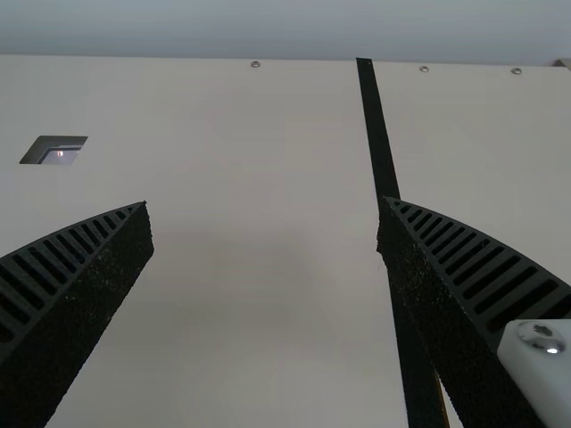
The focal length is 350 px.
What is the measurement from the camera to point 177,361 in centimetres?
26.9

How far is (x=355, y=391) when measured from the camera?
25.6 centimetres

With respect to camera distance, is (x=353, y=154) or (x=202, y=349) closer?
(x=202, y=349)

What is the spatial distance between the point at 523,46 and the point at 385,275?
50.4cm

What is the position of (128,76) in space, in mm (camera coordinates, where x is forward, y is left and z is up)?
(520, 236, 205)

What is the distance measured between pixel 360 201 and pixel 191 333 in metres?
0.210

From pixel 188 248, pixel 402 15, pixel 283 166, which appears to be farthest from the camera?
pixel 402 15

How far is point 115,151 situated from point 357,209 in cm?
29.1

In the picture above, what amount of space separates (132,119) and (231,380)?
0.352 metres

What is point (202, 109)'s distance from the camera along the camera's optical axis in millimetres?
469

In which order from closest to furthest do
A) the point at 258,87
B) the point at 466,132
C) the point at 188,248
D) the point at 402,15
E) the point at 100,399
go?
the point at 100,399 → the point at 188,248 → the point at 466,132 → the point at 258,87 → the point at 402,15

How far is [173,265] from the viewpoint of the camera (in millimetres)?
321

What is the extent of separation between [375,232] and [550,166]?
0.243 meters

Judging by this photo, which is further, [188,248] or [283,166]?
[283,166]

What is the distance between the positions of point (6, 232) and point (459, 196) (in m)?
0.465

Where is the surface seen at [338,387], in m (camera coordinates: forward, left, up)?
(0.258, -0.039, -0.129)

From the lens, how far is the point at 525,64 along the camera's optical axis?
0.582 meters

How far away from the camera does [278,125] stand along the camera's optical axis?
448 millimetres

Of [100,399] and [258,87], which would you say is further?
[258,87]

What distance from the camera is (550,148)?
427 mm

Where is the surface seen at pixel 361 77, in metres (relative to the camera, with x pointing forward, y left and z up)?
(0.519, -0.112, 0.203)

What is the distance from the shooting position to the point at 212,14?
0.542 m

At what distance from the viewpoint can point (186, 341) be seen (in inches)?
10.96
